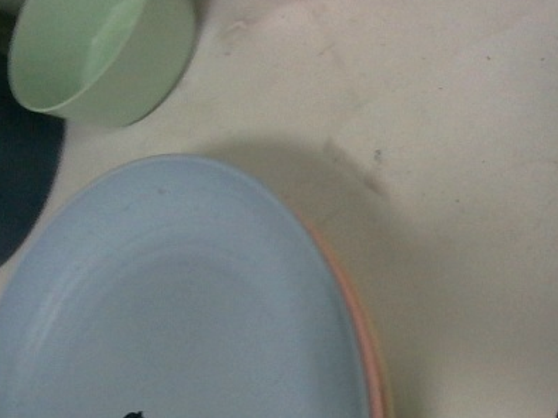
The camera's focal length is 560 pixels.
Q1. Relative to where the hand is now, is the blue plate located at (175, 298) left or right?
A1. left

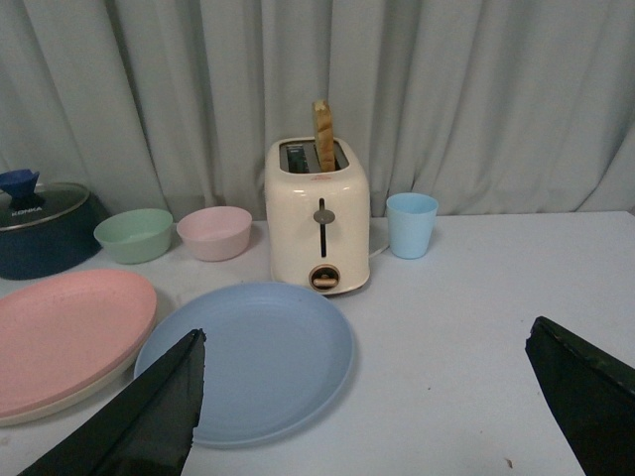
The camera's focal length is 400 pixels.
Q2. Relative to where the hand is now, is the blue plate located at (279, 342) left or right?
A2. left

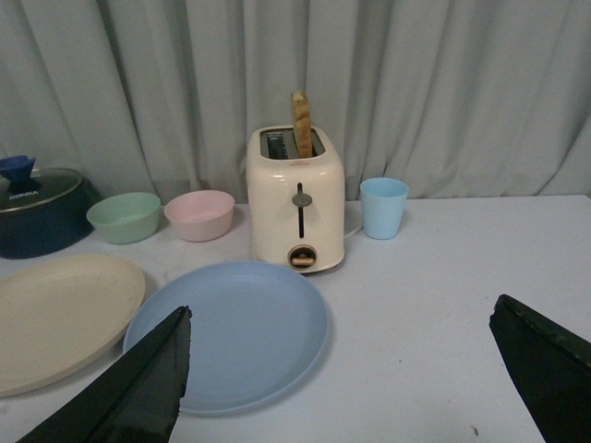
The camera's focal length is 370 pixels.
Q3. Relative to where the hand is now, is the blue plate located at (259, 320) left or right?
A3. left

